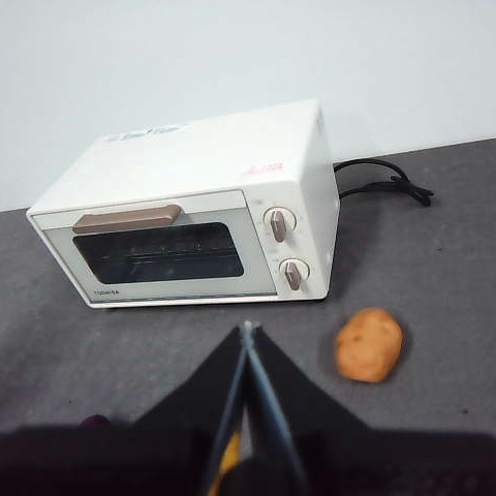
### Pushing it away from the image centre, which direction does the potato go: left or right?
right

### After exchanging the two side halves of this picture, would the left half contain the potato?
yes

